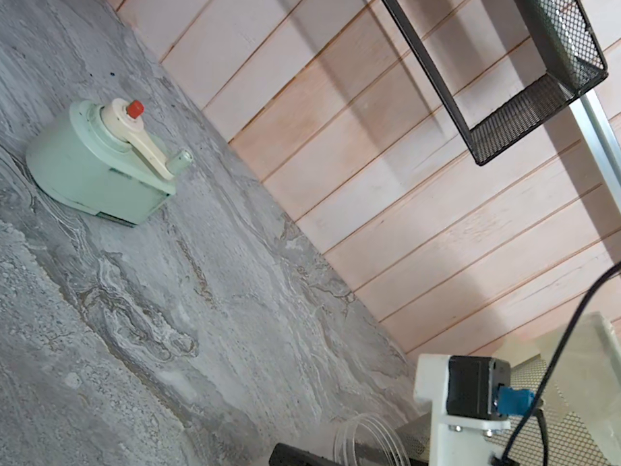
How much farther away does the spot at (83, 241) sit than the spot at (10, 429)?
a) 5.3 cm b) 10.5 cm
Answer: b
How much farther away does the spot at (558, 303) sit than the spot at (362, 80)?
a) 9.8 cm b) 20.6 cm c) 4.6 cm
Answer: a
How much farther away does the spot at (521, 172) sit than the spot at (28, 257)?
a) 27.5 cm b) 17.5 cm
Answer: a
